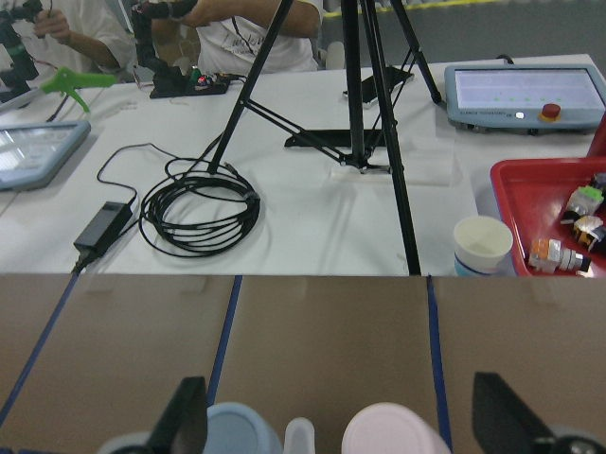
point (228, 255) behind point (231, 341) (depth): 0.151 m
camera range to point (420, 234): 0.628 m
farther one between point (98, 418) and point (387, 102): point (387, 102)
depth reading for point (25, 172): 0.830 m
